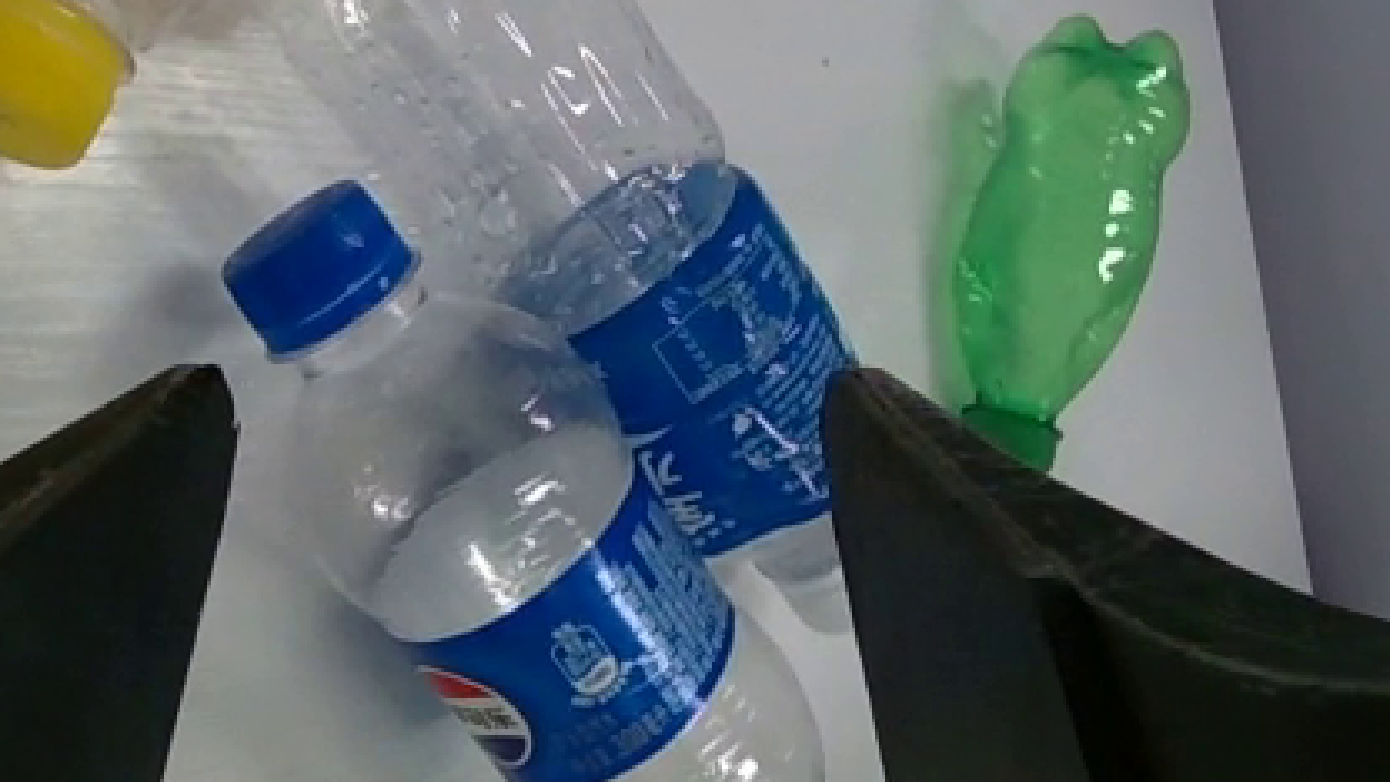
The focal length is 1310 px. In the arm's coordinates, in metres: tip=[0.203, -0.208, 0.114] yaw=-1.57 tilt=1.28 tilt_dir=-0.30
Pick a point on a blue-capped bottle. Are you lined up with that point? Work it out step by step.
Blue-capped bottle: pixel (479, 512)
Where the gripper would land if lowered vertically: (94, 469)
Offset right in the picture ≈ 0.049 m
Offset up in the picture ≈ -0.008 m
Picture right, in the arm's axes = (cos(yaw), sin(yaw)) = (cos(-1.57), sin(-1.57)) = (0.001, -1.000)
Picture up, in the arm's axes = (-sin(yaw), cos(yaw)) = (1.000, 0.001)
Move = offset right × picture right + offset up × picture up = 0.049 × (0.001, -1.000) + (-0.008) × (1.000, 0.001) = (-0.008, -0.049) m
New position = tip + move = (0.203, -0.208) + (-0.008, -0.049) = (0.195, -0.257) m
Length of the move = √((-0.008)² + (-0.049)²) = 0.050 m
Lined up (within 0.02 m)? 0.050 ≥ 0.02, so no
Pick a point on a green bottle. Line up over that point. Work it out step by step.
Green bottle: pixel (1057, 245)
Where the gripper would land if lowered vertically: (94, 469)
Offset right in the picture ≈ 0.302 m
Offset up in the picture ≈ 0.090 m
Picture right, in the arm's axes = (cos(yaw), sin(yaw)) = (cos(-1.57), sin(-1.57)) = (0.001, -1.000)
Picture up, in the arm's axes = (-sin(yaw), cos(yaw)) = (1.000, 0.001)
Move = offset right × picture right + offset up × picture up = 0.302 × (0.001, -1.000) + 0.090 × (1.000, 0.001) = (0.090, -0.302) m
New position = tip + move = (0.203, -0.208) + (0.090, -0.302) = (0.293, -0.510) m
Length of the move = √(0.090² + (-0.302)²) = 0.315 m
Lined up before the move (within 0.02 m)? 0.315 ≥ 0.02, so no
